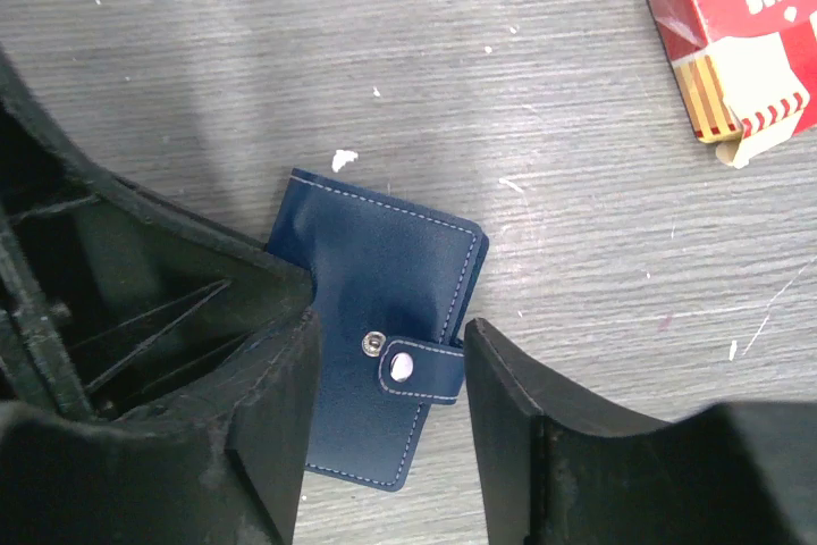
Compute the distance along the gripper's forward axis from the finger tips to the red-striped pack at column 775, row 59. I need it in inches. 3.4 in
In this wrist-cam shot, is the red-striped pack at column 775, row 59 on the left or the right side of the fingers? Right
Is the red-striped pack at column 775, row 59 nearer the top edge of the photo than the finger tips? Yes
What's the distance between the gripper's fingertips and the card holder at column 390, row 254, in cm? 3.3 cm
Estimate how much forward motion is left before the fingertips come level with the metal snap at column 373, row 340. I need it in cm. 1.1 cm
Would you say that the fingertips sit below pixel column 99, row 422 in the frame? No
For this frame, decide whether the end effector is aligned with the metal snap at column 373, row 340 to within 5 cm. Yes
